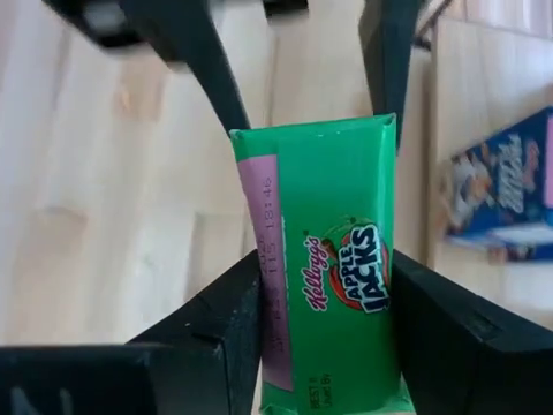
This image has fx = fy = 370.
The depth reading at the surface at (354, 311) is 8.3 centimeters.
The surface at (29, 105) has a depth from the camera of 33.4 centimeters.
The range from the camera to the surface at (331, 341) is 8.3 centimeters.
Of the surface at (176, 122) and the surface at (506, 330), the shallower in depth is the surface at (506, 330).
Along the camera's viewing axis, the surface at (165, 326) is 6.5 centimeters out.
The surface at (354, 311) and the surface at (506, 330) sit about 3.1 centimeters from each other.
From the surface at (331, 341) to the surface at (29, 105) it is 35.8 centimeters.
